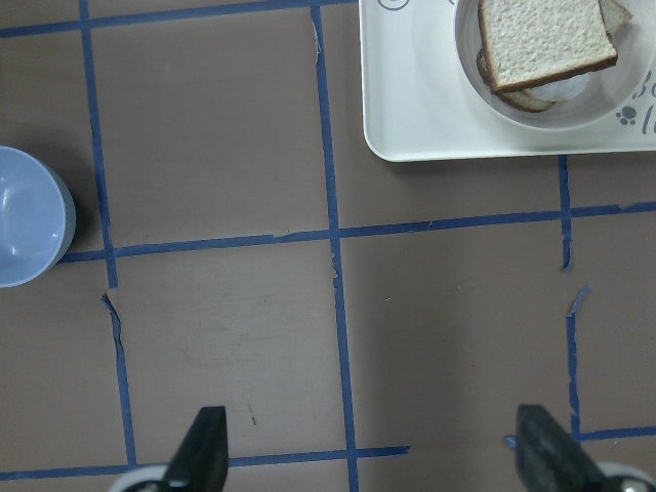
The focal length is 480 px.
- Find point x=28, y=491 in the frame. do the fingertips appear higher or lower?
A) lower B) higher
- B
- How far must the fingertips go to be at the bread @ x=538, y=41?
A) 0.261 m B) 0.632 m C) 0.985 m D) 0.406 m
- D
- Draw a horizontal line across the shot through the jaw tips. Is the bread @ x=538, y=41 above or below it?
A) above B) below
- A
